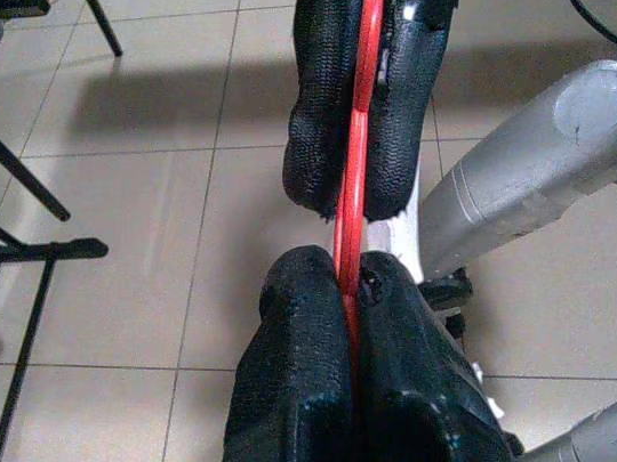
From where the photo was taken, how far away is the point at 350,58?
0.295 feet

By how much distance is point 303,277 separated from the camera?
0.077m

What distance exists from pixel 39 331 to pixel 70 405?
0.182 meters

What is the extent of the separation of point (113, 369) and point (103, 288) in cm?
18.2

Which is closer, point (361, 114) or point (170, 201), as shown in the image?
point (361, 114)

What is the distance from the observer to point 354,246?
8.2 cm

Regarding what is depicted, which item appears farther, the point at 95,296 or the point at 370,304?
the point at 95,296

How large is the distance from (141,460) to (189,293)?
32.1cm

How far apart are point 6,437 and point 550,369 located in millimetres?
1028

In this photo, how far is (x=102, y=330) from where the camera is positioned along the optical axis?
952mm

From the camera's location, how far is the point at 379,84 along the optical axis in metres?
0.093

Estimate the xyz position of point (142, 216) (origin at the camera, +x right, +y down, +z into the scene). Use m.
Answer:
(-0.385, -0.034, 1.071)

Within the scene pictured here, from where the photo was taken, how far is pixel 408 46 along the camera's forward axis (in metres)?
0.093

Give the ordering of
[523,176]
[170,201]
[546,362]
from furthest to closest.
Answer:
[170,201] → [546,362] → [523,176]

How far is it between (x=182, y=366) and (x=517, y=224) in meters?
0.707

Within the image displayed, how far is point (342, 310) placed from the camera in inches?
2.90

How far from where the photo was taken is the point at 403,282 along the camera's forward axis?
0.079 m

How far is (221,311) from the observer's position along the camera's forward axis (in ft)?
3.106

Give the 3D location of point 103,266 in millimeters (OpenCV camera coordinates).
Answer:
(-455, 79, 1021)

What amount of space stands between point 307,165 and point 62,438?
38.72 inches

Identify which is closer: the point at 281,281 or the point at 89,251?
the point at 281,281

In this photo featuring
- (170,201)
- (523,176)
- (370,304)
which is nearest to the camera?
(370,304)

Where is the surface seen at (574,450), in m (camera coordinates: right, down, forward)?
(0.203, 0.168, 0.357)
